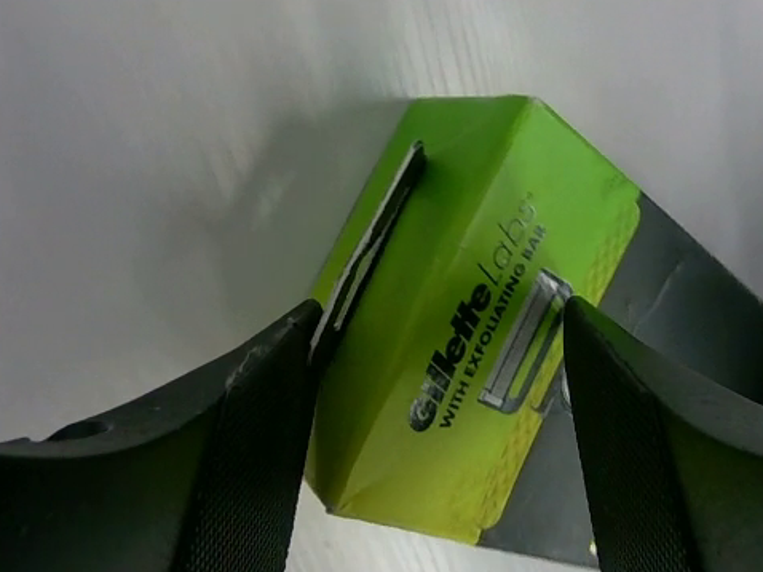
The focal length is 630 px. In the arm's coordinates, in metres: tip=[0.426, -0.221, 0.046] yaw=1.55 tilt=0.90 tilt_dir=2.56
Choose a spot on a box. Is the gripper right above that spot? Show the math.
Box: pixel (444, 430)
Going straight down, the gripper lands at: (438, 312)
Gap right in the picture ≈ -0.010 m
Gap up in the picture ≈ -0.021 m
Picture right, in the arm's axes = (cos(yaw), sin(yaw)) = (cos(1.55), sin(1.55)) = (0.021, 1.000)
Picture up, in the arm's axes = (-sin(yaw), cos(yaw)) = (-1.000, 0.021)
Move = gap right × picture right + gap up × picture up = -0.010 × (0.021, 1.000) + (-0.021) × (-1.000, 0.021) = (0.021, -0.010) m
Goal = tip + move = (0.426, -0.221) + (0.021, -0.010) = (0.447, -0.231) m
Length of the move = √(0.021² + (-0.010)²) = 0.023 m
Lined up (within 0.02 m)? 0.023 ≥ 0.02, so no
